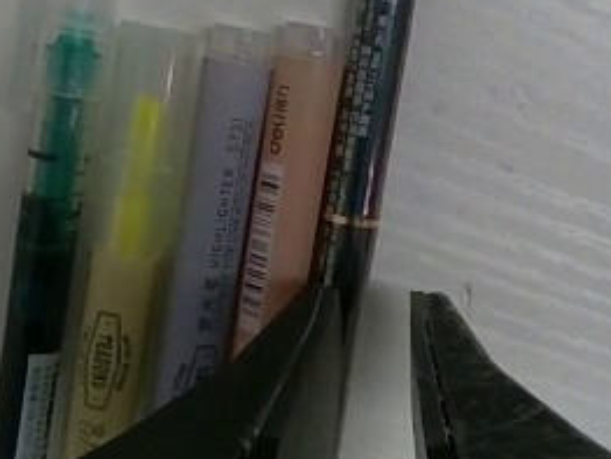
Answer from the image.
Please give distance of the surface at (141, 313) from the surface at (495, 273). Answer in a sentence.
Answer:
A string stretched from the surface at (141, 313) to the surface at (495, 273) would measure 63 mm.
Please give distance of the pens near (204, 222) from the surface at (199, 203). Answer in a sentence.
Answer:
A string stretched from the pens near (204, 222) to the surface at (199, 203) would measure 3 mm.
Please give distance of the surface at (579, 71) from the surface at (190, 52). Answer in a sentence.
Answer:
A string stretched from the surface at (579, 71) to the surface at (190, 52) would measure 67 mm.
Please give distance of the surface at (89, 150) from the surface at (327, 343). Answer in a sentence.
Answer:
A string stretched from the surface at (89, 150) to the surface at (327, 343) would measure 53 mm.
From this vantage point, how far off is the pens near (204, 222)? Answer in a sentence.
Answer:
Measured from the camera, the pens near (204, 222) is 157 mm away.
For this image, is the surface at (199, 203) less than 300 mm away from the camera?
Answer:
yes
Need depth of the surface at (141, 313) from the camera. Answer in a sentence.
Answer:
The estimated depth of the surface at (141, 313) from the camera is 160 mm.
